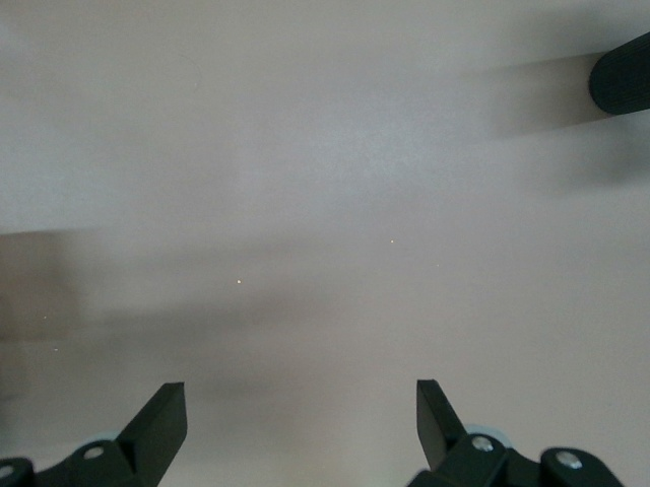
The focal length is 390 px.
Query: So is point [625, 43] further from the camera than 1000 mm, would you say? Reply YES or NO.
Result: NO
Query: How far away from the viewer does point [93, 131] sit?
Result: 575 mm
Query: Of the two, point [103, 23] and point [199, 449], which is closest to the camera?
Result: Point [103, 23]
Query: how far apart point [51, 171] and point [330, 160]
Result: 418 mm
